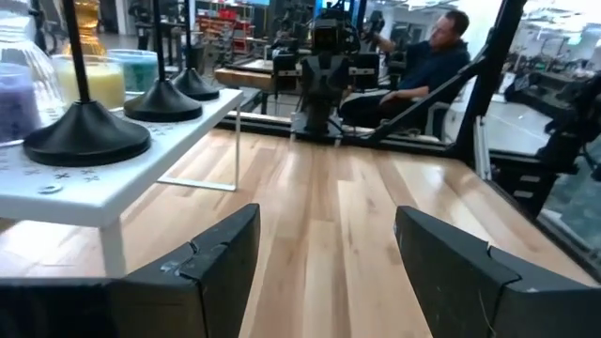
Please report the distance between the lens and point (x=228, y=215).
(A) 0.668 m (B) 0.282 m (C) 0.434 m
C
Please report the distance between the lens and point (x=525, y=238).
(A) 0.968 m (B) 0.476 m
B
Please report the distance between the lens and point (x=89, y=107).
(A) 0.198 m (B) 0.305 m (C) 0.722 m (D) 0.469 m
A
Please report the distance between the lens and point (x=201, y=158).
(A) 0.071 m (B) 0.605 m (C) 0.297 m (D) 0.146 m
B
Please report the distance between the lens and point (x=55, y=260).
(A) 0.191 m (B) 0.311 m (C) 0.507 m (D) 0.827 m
B
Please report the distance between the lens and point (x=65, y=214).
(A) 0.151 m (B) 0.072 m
A
